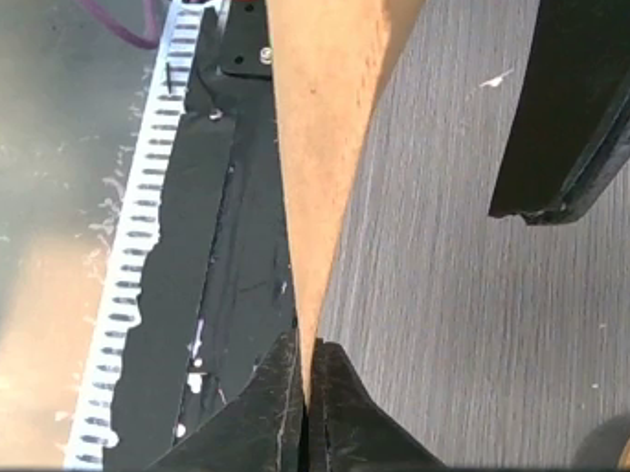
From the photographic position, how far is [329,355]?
0.130 m

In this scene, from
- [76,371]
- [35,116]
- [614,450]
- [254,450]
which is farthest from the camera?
[35,116]

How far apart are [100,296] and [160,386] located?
0.073 metres

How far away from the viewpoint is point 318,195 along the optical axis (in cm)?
10.8

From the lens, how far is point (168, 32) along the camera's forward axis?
0.514 m

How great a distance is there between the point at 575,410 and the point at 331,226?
0.332 metres

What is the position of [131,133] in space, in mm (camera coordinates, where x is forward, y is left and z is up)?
(492, 125, 69)

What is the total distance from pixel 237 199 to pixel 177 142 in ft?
0.197

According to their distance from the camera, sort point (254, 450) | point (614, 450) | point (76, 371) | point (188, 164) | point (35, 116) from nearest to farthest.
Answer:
1. point (254, 450)
2. point (614, 450)
3. point (76, 371)
4. point (188, 164)
5. point (35, 116)

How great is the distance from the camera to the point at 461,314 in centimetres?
41.9

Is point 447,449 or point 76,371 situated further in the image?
point 76,371

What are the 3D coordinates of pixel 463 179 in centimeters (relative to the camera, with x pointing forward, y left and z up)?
(44.5, -9.2, 3.5)

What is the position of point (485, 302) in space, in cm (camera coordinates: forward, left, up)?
(41.9, -10.0, -3.9)

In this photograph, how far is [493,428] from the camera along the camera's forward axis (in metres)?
0.397

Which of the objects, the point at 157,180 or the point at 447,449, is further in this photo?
the point at 157,180

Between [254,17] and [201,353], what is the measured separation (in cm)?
23.1

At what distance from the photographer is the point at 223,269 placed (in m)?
0.453

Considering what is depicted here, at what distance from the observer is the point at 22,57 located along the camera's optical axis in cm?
52.7

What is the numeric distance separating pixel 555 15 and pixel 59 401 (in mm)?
405

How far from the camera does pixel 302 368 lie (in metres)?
0.121

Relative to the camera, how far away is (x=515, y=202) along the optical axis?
0.407ft

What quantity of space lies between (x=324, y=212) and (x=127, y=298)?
37.2cm

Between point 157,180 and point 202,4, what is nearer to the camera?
point 157,180
